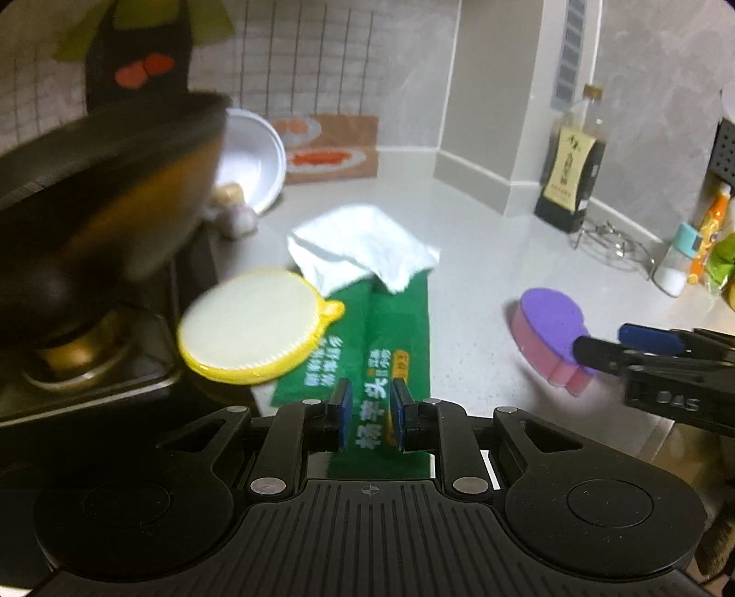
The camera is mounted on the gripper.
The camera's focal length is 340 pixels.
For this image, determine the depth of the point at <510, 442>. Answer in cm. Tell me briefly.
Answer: Seen from the camera, the point at <510, 442> lies at a depth of 7.6cm.
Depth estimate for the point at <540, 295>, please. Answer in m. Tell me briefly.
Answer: The distance between the lens and the point at <540, 295> is 0.288m.
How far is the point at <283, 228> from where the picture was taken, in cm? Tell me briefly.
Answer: The point at <283, 228> appears at a camera distance of 39.7cm.
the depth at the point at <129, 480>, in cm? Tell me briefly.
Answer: The estimated depth of the point at <129, 480> from the camera is 5.2cm.
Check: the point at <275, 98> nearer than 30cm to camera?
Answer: No
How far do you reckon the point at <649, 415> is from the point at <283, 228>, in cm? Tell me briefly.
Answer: The point at <649, 415> and the point at <283, 228> sit about 43.6cm from each other.
